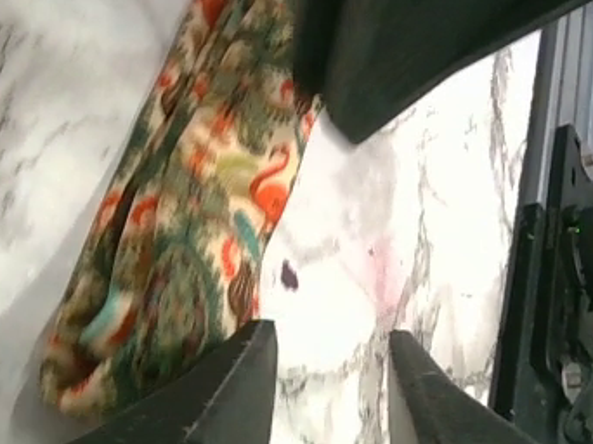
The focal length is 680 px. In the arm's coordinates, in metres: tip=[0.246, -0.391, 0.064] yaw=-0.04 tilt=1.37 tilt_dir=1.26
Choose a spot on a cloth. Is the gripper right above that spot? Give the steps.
Cloth: pixel (165, 278)
Where the gripper would land: (184, 373)
Error right in the image ≈ -0.026 m
Error up in the image ≈ 0.014 m
Image right, in the arm's axes = (cos(yaw), sin(yaw)) = (cos(-0.04), sin(-0.04)) = (0.999, -0.040)
Image up, in the arm's axes = (-sin(yaw), cos(yaw)) = (0.040, 0.999)
Move = error right × image right + error up × image up = -0.026 × (0.999, -0.040) + 0.014 × (0.040, 0.999) = (-0.025, 0.015) m
Target = tip + move = (0.246, -0.391) + (-0.025, 0.015) = (0.221, -0.376) m
Distance to move = √((-0.025)² + 0.015²) = 0.029 m
Lined up (within 0.02 m)? 0.029 ≥ 0.02, so no
